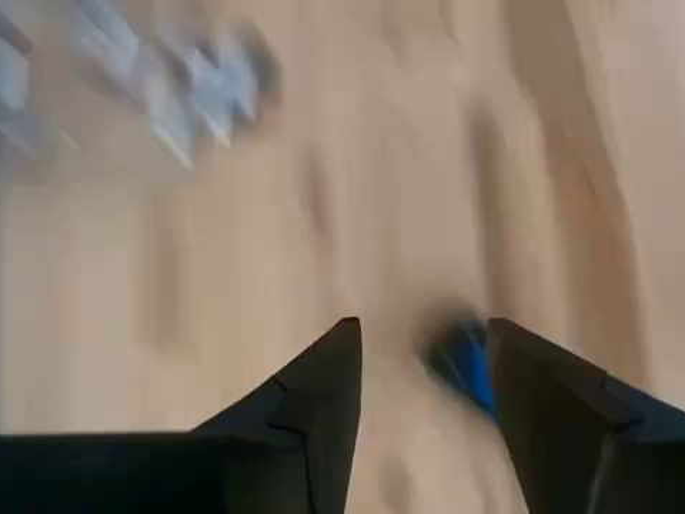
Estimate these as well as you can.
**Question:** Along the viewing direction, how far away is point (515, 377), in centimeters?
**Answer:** 8.4 centimeters.

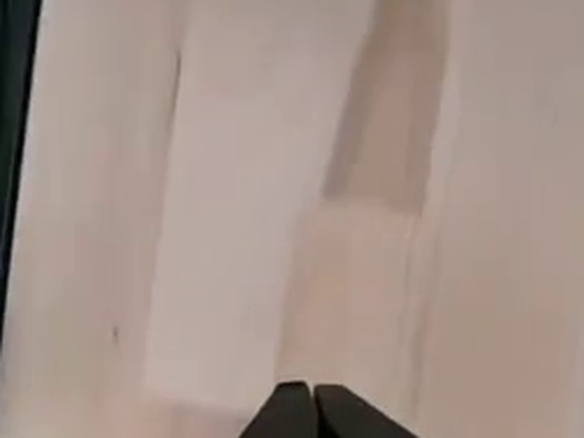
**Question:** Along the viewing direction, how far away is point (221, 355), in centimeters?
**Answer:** 23.8 centimeters.

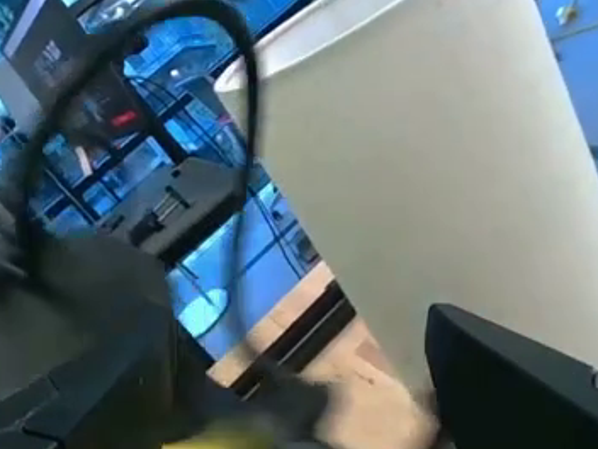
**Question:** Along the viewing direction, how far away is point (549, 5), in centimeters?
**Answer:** 381.0 centimeters.

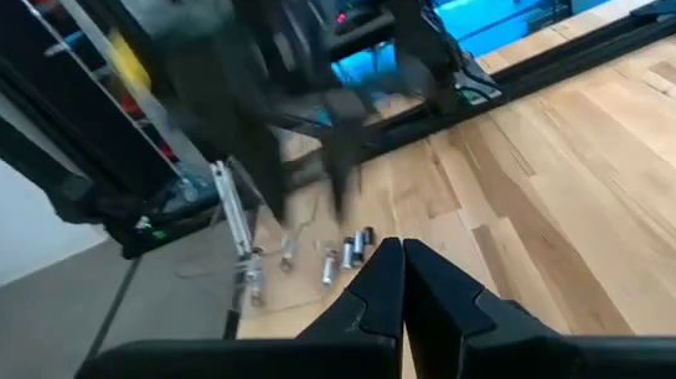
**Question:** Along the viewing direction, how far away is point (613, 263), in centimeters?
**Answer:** 35.9 centimeters.

